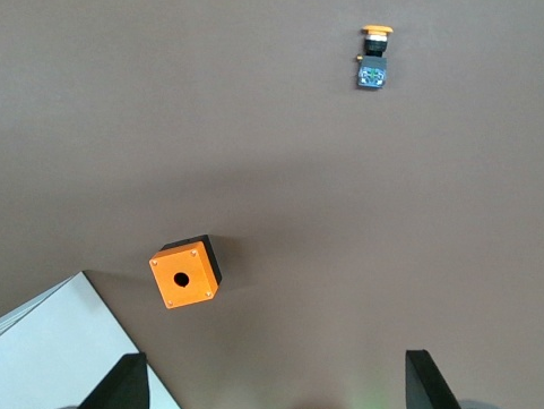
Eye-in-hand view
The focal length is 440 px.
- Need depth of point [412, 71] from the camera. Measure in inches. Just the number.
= 22.8
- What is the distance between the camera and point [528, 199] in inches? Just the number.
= 23.9
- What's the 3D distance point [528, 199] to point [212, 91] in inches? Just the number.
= 18.9
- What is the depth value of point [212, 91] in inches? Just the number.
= 24.3
